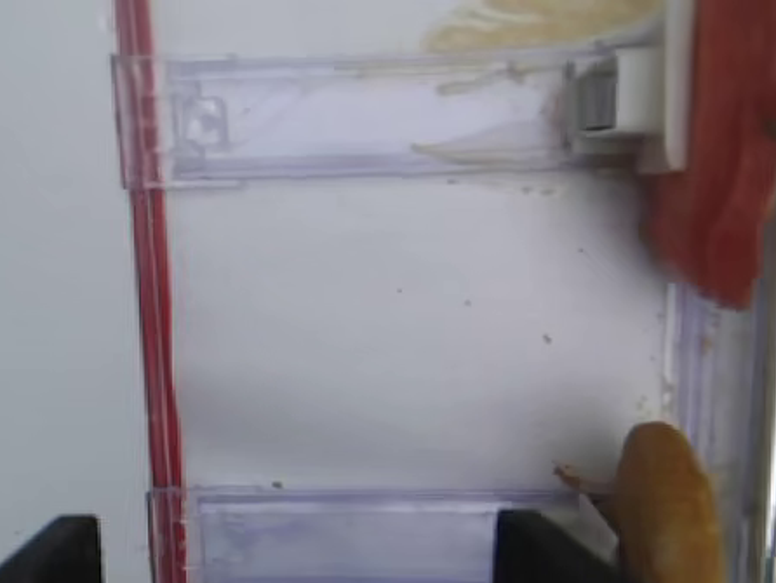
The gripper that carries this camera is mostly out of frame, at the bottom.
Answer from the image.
- Should the hand be moved left or right to match up with the red strip near x=169, y=460?
(a) right (b) left
- (b) left
- Along the direction of approach, how far does the red strip near x=169, y=460 lie ahead of the tips?
(a) 9 cm (b) 5 cm (c) 26 cm (d) 15 cm
- (d) 15 cm
